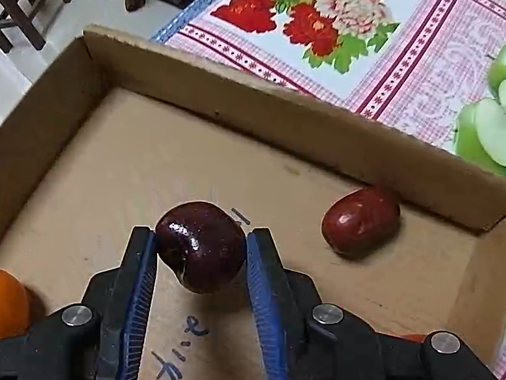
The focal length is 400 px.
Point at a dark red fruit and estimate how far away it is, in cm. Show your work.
Location: (200, 241)
Endpoints: (173, 209), (231, 280)
Size in the image = sqrt((231 - 173)**2 + (280 - 209)**2) = 92 px
Physical size ~ 2.9 cm
Depth = focal length * physical size / size in the image = 400 * 2.9 / 92 = 12.6 cm
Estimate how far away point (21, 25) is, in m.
1.445
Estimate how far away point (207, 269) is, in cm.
11.7
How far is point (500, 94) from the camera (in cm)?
15.4
